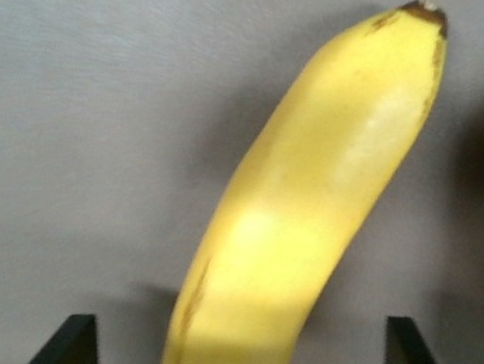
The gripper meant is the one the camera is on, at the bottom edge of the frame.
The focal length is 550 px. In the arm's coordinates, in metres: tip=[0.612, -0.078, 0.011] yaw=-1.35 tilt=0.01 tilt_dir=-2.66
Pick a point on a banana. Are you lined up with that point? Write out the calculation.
Banana: at (299, 212)
Spot straight below the gripper: (241, 352)
Error right in the image ≈ 0.018 m
Error up in the image ≈ 0.047 m
Image right, in the arm's axes = (cos(yaw), sin(yaw)) = (cos(-1.35), sin(-1.35)) = (0.219, -0.976)
Image up, in the arm's axes = (-sin(yaw), cos(yaw)) = (0.976, 0.219)
Move = error right · image right + error up · image up = 0.018 · (0.219, -0.976) + 0.047 · (0.976, 0.219) = (0.050, -0.007) m
New position = tip + move = (0.612, -0.078) + (0.050, -0.007) = (0.662, -0.085) m
Length of the move = √(0.050² + (-0.007)²) = 0.050 m
Lined up (within 0.02 m)? 0.050 ≥ 0.02, so no
